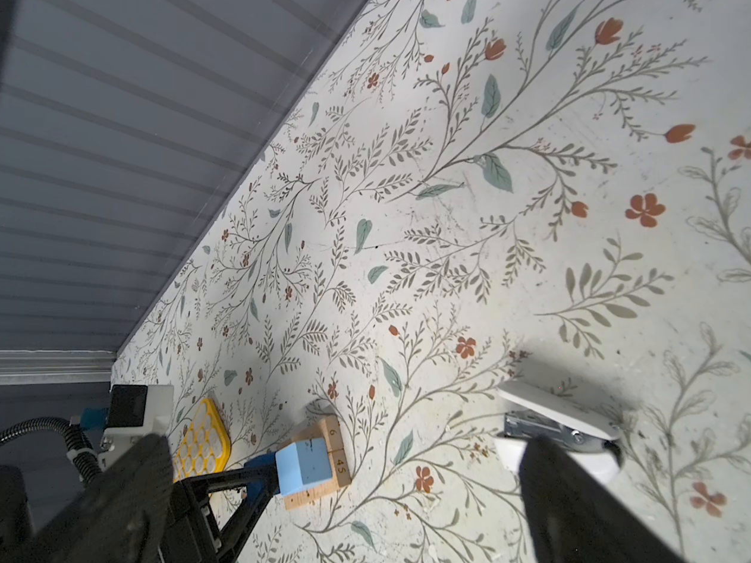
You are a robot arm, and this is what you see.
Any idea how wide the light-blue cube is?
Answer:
41 millimetres
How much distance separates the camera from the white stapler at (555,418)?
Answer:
200 millimetres
